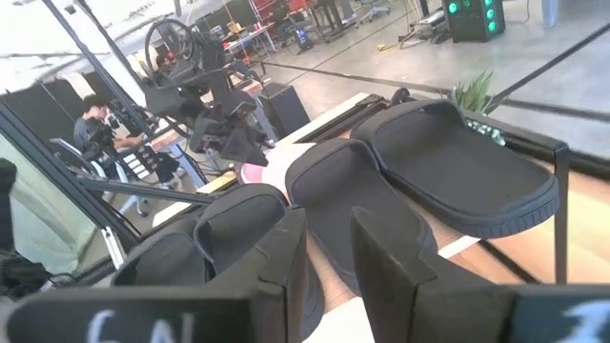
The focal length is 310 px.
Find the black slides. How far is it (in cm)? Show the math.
Position in the image: (448, 162)
Edges: (381, 116), (536, 224)
Apparent size = √((536 - 381)² + (224 - 116)²) = 189 px
Actual size ≈ 15.9 cm
Distance = focal length × actual size / apparent size = 310 × 15.9 / 189 = 26.1 cm
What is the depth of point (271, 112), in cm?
282.1
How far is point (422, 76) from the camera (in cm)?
291.7
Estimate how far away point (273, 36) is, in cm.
446.3
